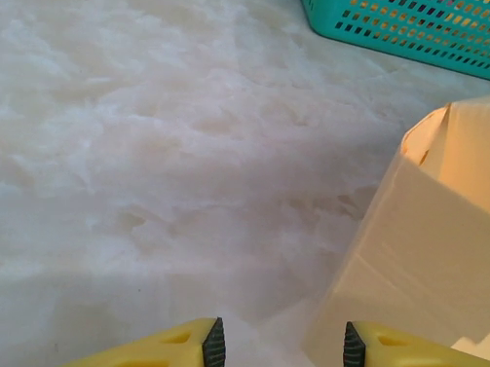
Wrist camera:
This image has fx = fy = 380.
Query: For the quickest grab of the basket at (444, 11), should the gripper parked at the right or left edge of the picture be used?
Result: Right.
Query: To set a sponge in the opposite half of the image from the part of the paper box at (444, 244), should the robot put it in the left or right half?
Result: Left.
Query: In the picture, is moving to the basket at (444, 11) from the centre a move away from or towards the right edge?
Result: Towards.
